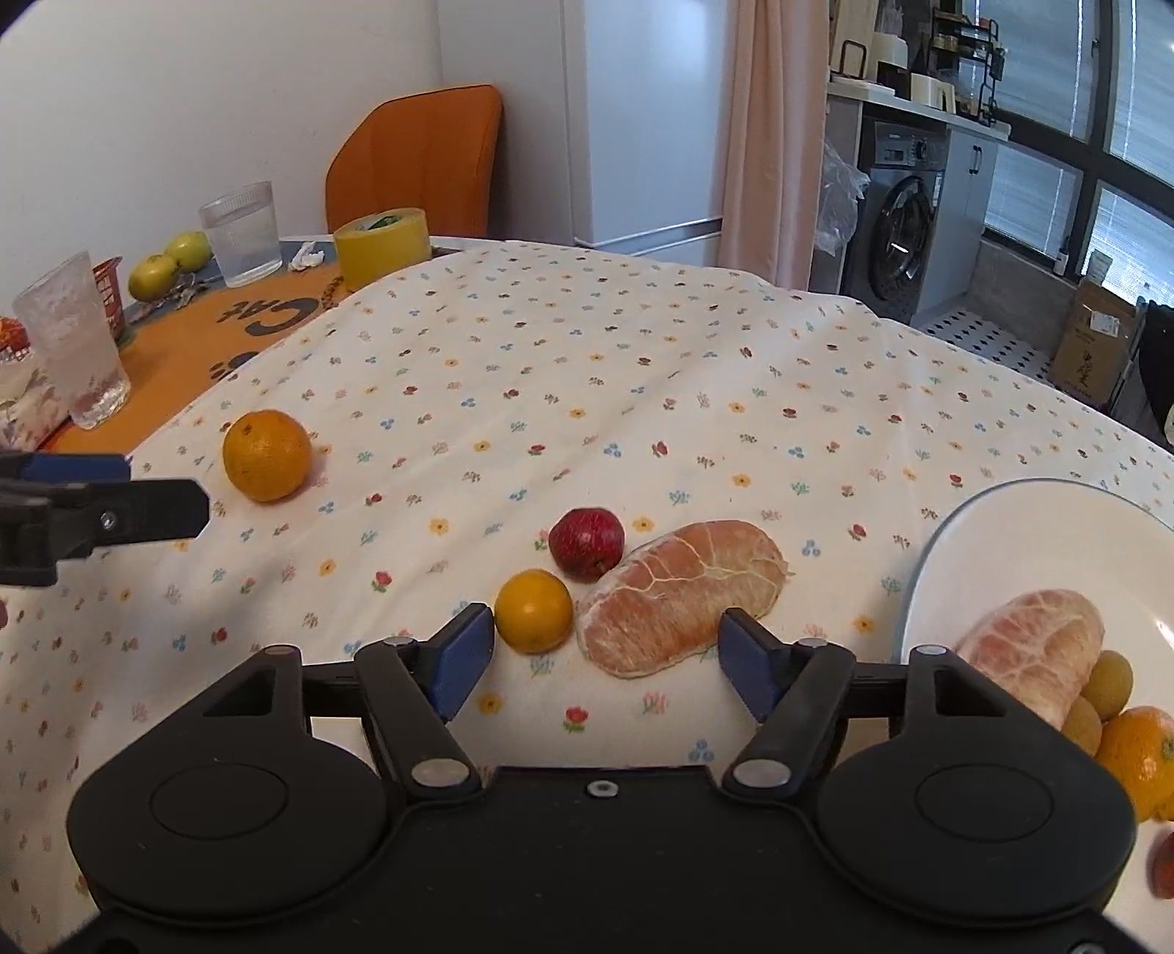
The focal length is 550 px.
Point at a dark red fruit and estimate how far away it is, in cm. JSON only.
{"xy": [585, 544], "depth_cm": 17.7}
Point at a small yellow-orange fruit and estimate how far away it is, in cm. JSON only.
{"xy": [534, 611], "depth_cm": 15.7}
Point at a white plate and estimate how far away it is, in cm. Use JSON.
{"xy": [947, 544], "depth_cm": 14.4}
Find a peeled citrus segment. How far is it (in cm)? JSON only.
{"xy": [679, 596], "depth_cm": 15.4}
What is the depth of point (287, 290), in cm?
43.0
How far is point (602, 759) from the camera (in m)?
0.140
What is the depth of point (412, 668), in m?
0.100
